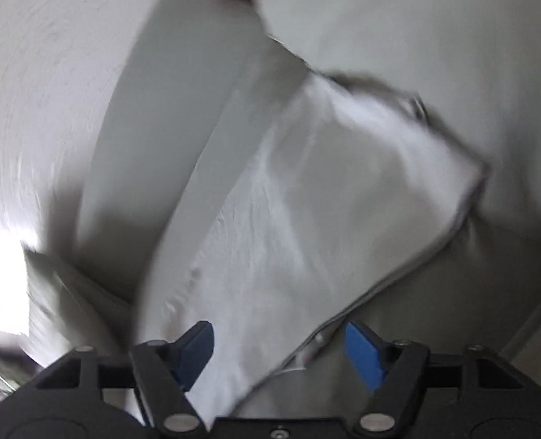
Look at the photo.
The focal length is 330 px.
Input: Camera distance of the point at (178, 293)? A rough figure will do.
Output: About 55 cm.
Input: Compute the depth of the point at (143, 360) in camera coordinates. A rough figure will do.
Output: About 8 cm.
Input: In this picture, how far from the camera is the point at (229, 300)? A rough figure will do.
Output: About 34 cm.
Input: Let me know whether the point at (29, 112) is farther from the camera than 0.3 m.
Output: Yes.
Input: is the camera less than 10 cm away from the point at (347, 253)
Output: No.
